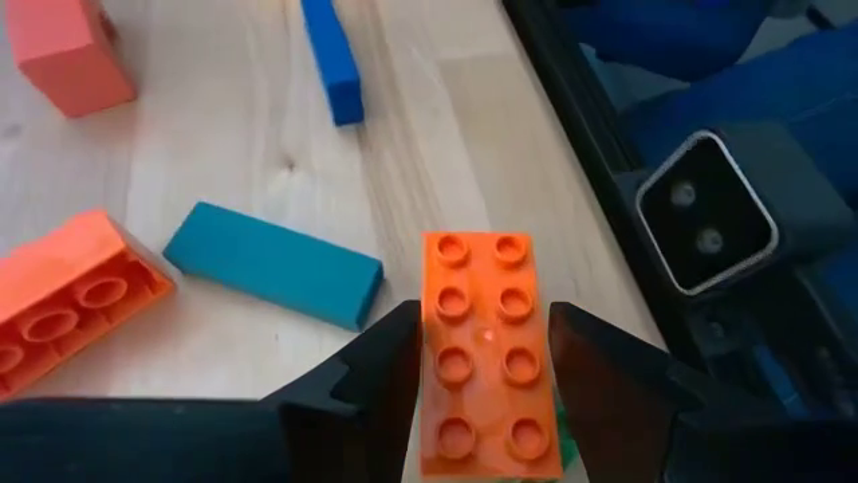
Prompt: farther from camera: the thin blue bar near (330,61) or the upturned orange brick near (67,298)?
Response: The thin blue bar

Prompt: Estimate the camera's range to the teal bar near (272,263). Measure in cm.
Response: 14.8 cm

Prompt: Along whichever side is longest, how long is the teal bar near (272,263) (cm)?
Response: 7.3 cm

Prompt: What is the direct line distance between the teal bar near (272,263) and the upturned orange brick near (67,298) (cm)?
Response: 5.8 cm

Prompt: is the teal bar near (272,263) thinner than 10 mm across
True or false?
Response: False

